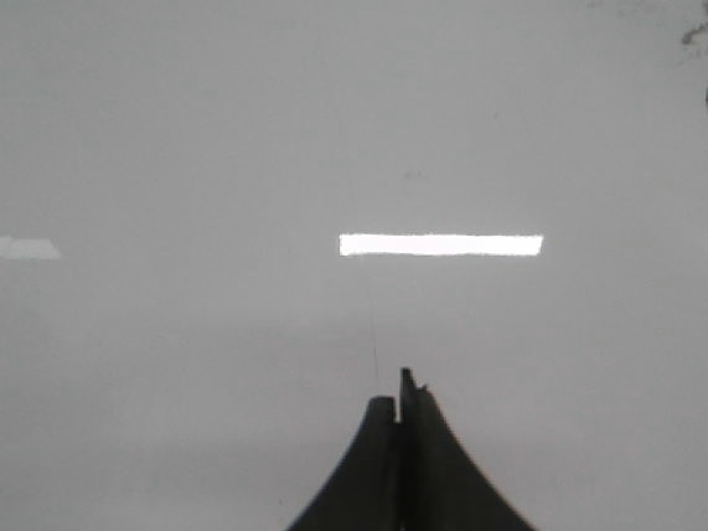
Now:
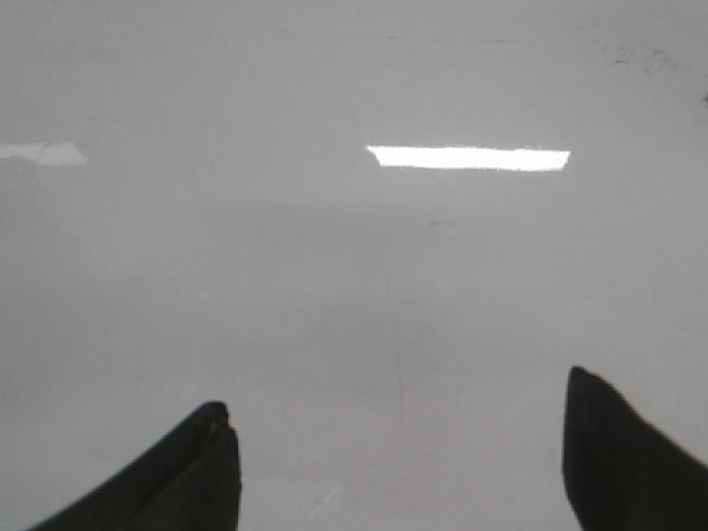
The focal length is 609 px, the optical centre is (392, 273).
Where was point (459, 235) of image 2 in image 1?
[434, 182]
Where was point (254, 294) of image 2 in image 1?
[210, 250]
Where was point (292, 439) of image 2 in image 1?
[248, 414]
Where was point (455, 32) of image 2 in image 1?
out of view
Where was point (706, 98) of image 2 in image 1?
[683, 40]
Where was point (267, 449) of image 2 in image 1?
[219, 427]
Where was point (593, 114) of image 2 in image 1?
[570, 57]
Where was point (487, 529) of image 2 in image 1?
hidden
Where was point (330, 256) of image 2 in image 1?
[295, 207]
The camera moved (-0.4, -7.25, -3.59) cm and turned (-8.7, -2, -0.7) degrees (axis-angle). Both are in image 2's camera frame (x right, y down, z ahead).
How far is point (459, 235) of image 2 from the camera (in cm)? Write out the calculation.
Match in image 1: (434, 182)
Lens distortion: small
Corrected for the turn = (434, 182) rotated by (8.7, 2, 0.7) degrees = (459, 85)
Disparity in y = 85 − 235 = -150 px
Pixels from centre = 85 − 273 = -188 px
Depth = (focal length × move down − pixels from centre × move ahead) / disparity = (609 × (-7.25) − (-188) × (-3.59)) / (-150) = (-4415.25 − 674.92) / (-150) = -5090.17 / (-150) = 33.9 cm
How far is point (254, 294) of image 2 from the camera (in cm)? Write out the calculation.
Match in image 1: (210, 250)
Lens distortion: small
Corrected for the turn = (210, 250) rotated by (8.7, 2, 0.7) degrees = (231, 155)
Disparity in y = 155 − 294 = -139 px
Pixels from centre = 155 − 273 = -118 px
Depth = (focal length × move down − pixels from centre × move ahead) / disparity = (609 × (-7.25) − (-118) × (-3.59)) / (-139) = (-4415.25 − 423.62) / (-139) = -4838.87 / (-139) = 34.8 cm
